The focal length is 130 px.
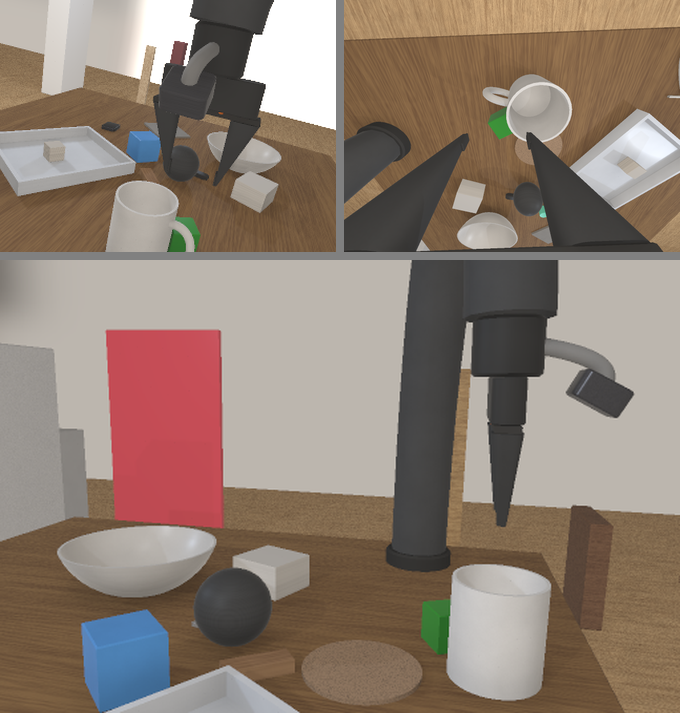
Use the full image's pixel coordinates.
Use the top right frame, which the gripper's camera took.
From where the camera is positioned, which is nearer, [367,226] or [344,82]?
[367,226]

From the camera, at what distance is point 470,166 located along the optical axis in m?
0.307

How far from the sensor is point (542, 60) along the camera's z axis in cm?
20.0

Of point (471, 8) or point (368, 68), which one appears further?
point (471, 8)

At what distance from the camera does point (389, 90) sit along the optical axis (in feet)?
0.731

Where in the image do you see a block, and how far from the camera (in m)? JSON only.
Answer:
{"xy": [469, 196], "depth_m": 0.298}

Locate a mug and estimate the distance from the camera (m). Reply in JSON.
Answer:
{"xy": [533, 107], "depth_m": 0.232}

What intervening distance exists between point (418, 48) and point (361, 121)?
0.654 ft

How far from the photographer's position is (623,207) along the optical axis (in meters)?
0.384

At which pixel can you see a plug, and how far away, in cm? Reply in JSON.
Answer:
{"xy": [509, 196], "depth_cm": 34.4}

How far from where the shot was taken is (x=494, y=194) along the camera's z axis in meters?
0.356

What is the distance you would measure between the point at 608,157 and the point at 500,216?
1.075ft

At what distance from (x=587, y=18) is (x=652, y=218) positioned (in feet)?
3.254

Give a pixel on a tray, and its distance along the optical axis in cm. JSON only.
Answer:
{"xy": [638, 147], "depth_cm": 27.5}

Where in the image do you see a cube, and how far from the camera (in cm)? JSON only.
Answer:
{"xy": [500, 124], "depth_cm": 21.1}

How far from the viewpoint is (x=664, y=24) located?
2.471ft

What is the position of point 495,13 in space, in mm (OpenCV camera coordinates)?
(-93, -654, 731)

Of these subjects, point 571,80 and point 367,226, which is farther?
point 571,80

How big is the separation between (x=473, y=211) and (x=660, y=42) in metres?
0.492

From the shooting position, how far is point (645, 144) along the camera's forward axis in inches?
10.65

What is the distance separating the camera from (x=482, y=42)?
0.190 meters

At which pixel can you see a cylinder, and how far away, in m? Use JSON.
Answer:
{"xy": [542, 212], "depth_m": 0.362}

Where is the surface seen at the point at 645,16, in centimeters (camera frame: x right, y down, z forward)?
(77.6, -64.1, 73.4)
